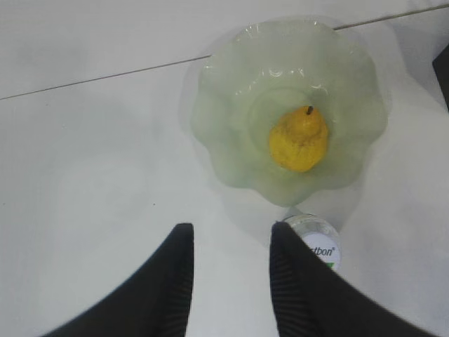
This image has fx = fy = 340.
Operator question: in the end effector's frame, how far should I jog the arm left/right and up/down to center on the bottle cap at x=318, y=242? Right: 63 millimetres / down: 69 millimetres.
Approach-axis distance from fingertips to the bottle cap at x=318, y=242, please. 103 millimetres.
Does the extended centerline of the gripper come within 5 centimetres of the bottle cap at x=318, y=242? No.
